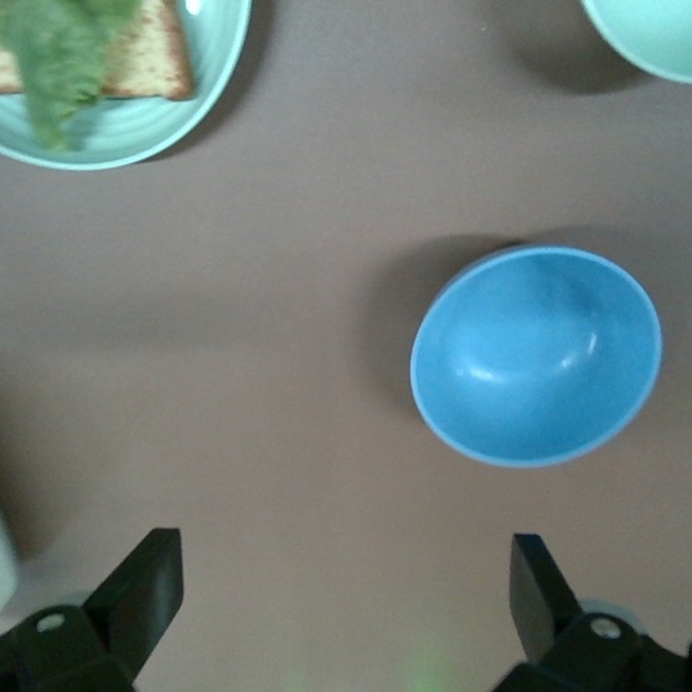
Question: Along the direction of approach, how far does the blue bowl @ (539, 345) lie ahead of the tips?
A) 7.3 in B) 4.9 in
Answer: A)

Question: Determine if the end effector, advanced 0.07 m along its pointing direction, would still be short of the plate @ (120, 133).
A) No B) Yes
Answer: B)

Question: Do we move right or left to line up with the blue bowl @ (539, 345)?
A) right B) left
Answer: A)

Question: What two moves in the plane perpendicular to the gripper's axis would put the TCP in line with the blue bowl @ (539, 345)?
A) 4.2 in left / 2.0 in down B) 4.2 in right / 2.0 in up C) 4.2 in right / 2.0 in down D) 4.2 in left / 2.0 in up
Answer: B)

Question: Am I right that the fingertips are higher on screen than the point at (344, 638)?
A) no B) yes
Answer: B)

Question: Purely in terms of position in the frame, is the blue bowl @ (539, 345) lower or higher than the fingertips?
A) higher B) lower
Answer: A)

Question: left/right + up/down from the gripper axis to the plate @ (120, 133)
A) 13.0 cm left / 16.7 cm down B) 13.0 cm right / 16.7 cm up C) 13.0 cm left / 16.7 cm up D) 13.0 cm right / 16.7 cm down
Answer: C)

